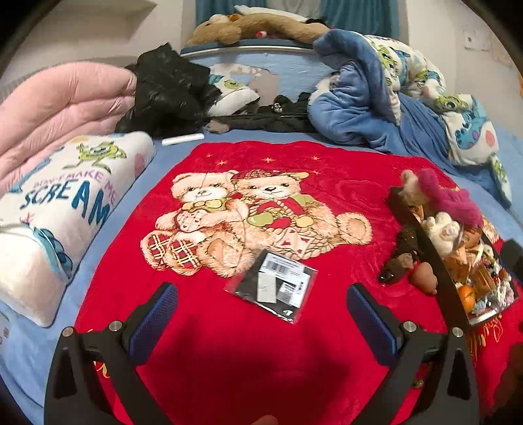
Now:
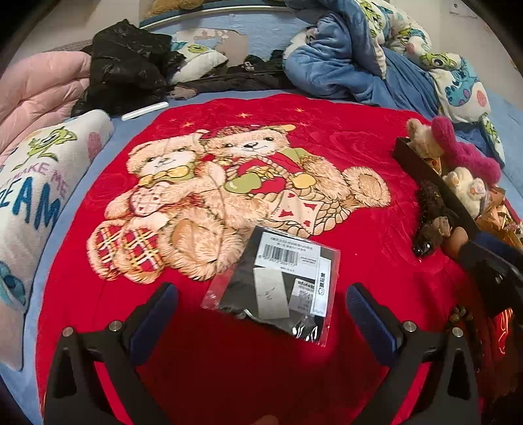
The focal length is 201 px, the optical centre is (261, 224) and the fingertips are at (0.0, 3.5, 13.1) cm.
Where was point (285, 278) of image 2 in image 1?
[277, 281]
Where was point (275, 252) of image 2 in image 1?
[273, 265]
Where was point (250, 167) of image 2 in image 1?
[267, 208]
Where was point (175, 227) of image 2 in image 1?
[210, 243]
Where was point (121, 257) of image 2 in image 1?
[169, 257]
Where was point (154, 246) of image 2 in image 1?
[194, 253]
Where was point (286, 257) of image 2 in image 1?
[280, 269]
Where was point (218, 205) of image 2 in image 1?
[241, 232]
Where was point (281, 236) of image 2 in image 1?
[280, 257]
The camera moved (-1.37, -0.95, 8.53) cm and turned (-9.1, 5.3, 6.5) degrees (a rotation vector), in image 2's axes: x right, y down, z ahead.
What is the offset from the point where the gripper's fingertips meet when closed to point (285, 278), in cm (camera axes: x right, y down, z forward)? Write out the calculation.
Same point in image 1: (277, 281)
Lens distortion: small
Without the rotation = (277, 281) rotated by (9.1, -5.3, -6.5) degrees = (263, 247)
Shift in y = 247 - 278 = -31 px
Pixels from centre = 247 - 224 = 23 px
Depth = (focal length × move down - pixels from centre × move ahead) / shift = (201 × (-0.95) - 23 × 8.53) / (-31) = (-190.95 - 196.19) / (-31) = -387.14 / (-31) = 12.5 cm
Right of the camera = (x - centre x) × depth / focal length = (285 - 261) × 12.5 / 201 = 1.5 cm
Down from the camera = (y - centre y) × depth / focal length = (278 - 224) × 12.5 / 201 = 3.4 cm
From the fingertips = (right, down, depth) - fingertips = (1.5, 3.4, 12.5) - (0.0, 3.5, 13.1) = (1.5, -0.1, -0.6) cm
Would the fingertips close on that exact spot? yes
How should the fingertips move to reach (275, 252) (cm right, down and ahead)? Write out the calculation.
Same point in image 1: (273, 265)
Lens distortion: small
Without the rotation = (273, 265) rotated by (9.1, -5.3, -6.5) degrees = (257, 232)
Shift in y = 232 - 252 = -20 px
Pixels from centre = 232 - 224 = 8 px
Depth = (focal length × move down - pixels from centre × move ahead) / shift = (201 × (-0.95) - 8 × 8.53) / (-20) = (-190.95 - 68.24) / (-20) = -259.19 / (-20) = 13.0 cm
Right of the camera = (x - centre x) × depth / focal length = (275 - 261) × 13.0 / 201 = 0.9 cm
Down from the camera = (y - centre y) × depth / focal length = (252 - 224) × 13.0 / 201 = 1.8 cm
From the fingertips = (right, down, depth) - fingertips = (0.9, 1.8, 13.0) - (0.0, 3.5, 13.1) = (0.9, -1.7, -0.1) cm
Would the fingertips close on that exact spot? maybe
